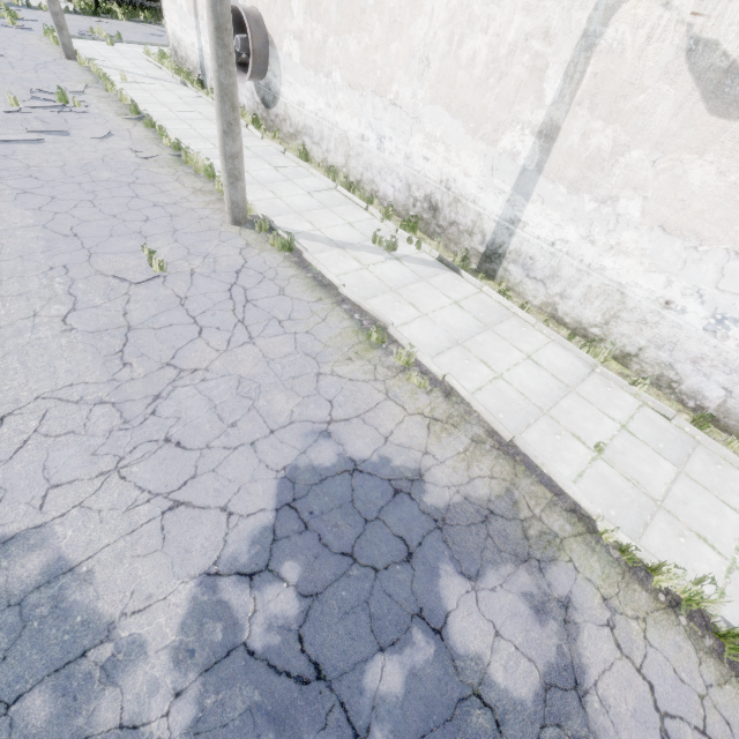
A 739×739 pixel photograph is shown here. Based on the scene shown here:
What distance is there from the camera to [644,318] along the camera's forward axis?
7.08 metres

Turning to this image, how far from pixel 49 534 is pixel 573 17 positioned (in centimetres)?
1058

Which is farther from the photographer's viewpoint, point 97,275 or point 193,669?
point 97,275

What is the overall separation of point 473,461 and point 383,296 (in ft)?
13.4

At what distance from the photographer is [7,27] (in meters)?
19.3

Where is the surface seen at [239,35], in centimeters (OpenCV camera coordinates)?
(-446, -1147, 1268)

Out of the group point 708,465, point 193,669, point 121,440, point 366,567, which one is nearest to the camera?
point 193,669

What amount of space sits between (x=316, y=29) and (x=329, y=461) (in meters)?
12.5

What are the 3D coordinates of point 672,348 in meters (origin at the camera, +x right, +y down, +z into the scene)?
(5.67, -0.40, 6.92)

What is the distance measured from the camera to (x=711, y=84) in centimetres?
537

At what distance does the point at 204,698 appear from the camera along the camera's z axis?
3.26 metres

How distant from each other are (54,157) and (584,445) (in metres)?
14.4

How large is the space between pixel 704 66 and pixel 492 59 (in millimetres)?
3686

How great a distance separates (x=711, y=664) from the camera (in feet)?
13.5

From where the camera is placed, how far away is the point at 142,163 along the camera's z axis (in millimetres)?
10609

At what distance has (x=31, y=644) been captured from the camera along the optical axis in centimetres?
330

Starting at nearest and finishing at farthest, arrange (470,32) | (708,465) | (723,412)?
(708,465)
(723,412)
(470,32)

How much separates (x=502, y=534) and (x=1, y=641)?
5205mm

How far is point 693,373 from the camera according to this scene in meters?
6.82

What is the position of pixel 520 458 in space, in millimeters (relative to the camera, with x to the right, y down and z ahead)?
(2291, 1360, 5617)

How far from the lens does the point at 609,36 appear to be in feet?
19.7

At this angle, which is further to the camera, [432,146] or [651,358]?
[432,146]

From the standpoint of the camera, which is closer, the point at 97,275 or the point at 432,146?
the point at 97,275
